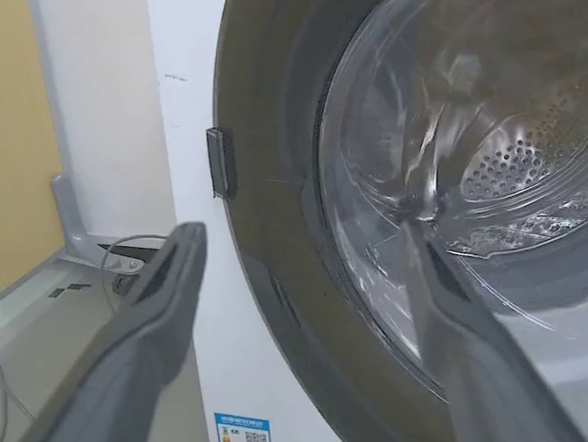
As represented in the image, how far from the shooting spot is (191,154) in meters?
0.44

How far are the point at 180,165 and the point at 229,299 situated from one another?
14.8cm

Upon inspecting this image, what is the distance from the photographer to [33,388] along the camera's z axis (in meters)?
0.85

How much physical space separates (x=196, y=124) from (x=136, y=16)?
0.61 m

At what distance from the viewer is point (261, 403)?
0.56 m

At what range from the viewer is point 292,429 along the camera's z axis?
570 millimetres

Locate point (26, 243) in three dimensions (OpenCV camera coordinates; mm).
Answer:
(-553, 47, 1019)

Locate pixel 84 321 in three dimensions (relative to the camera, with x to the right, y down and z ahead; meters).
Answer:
(-0.427, 0.204, 1.009)

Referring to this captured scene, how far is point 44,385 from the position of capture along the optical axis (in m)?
0.85

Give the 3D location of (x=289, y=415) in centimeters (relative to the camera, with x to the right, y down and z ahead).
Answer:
(-0.7, 22.1, 56.0)

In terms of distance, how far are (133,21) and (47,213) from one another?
0.45 m

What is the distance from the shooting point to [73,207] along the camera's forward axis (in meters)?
1.11

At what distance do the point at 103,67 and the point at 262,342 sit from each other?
2.370 feet

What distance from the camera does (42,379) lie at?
867 millimetres

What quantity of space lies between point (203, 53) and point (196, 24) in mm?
23

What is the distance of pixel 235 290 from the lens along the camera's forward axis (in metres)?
0.50

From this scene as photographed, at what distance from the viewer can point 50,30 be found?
3.163 feet
